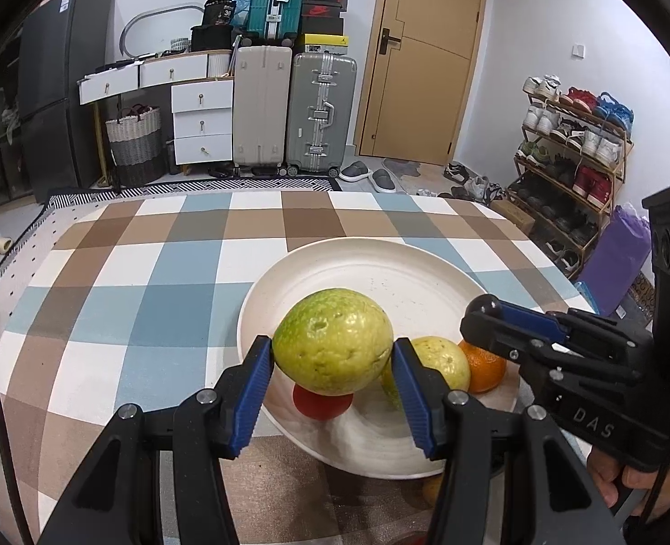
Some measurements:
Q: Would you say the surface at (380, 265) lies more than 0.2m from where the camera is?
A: yes
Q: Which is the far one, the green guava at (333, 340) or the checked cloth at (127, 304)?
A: the checked cloth
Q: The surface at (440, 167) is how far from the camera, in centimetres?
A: I'd say 249.1cm.
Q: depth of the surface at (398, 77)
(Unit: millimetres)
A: Close to 1937mm.
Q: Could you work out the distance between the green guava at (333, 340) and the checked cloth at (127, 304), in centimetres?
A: Straight line: 19.4cm.
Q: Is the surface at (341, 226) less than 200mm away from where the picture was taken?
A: no
